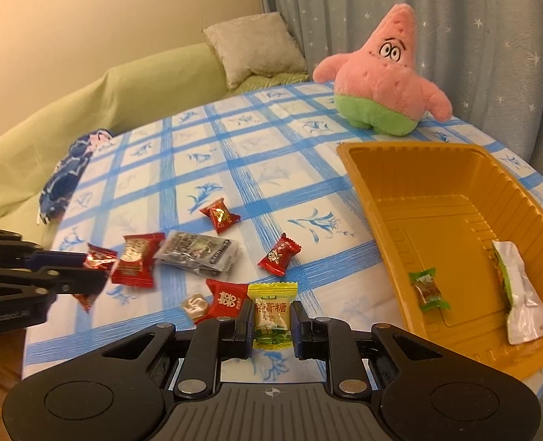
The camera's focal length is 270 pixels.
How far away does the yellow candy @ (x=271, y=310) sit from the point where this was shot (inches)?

5.2 in or so.

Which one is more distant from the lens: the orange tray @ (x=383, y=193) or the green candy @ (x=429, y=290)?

The orange tray is more distant.

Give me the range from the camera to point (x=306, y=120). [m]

0.516 m, roughly.

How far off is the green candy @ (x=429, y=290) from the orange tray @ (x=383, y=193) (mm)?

Best guess: 144 mm.

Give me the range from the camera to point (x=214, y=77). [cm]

129.1 cm from the camera.

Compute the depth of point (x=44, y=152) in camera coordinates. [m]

The depth is 1.154 m.

